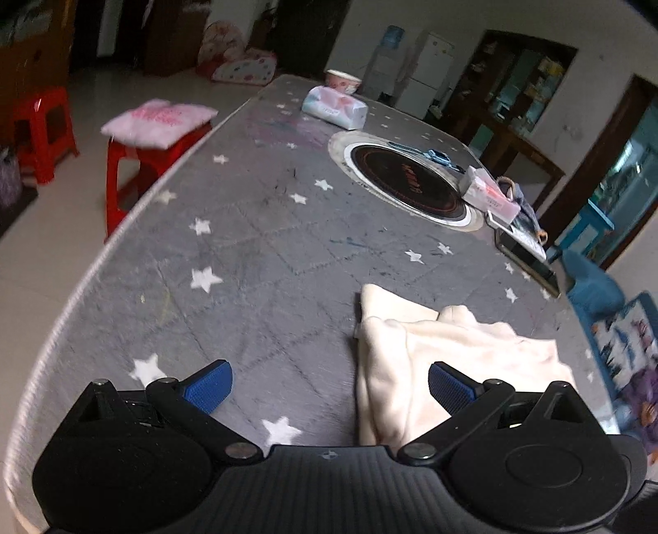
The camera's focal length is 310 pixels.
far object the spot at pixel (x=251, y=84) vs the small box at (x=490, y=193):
The spot at pixel (x=251, y=84)
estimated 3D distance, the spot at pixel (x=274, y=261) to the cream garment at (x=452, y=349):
17.4 cm
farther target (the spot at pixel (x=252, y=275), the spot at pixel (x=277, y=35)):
The spot at pixel (x=277, y=35)
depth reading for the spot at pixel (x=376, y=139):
60.3 cm
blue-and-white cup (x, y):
Blue-and-white cup not found
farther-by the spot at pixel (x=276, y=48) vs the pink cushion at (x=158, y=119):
263.9 cm
